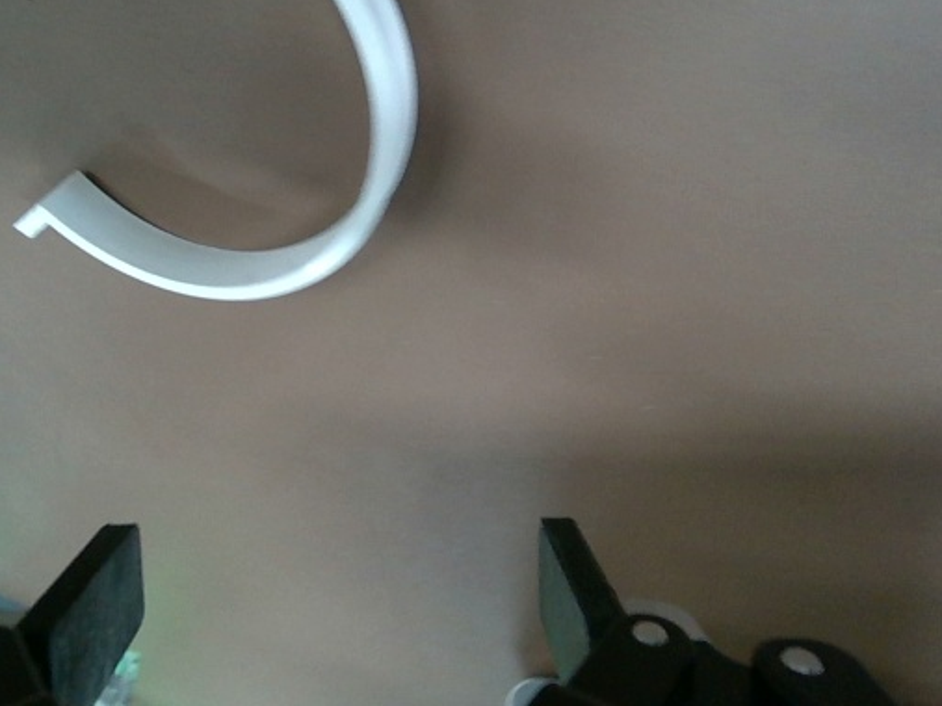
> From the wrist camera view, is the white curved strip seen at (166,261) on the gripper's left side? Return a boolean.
True
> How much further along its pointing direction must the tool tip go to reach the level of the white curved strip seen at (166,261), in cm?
Roughly 12.7 cm
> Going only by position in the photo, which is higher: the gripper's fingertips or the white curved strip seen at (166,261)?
The white curved strip seen at (166,261)
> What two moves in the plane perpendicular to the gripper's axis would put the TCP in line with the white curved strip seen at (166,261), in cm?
Left: 7.8 cm; up: 5.4 cm
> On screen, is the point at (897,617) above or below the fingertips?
Below
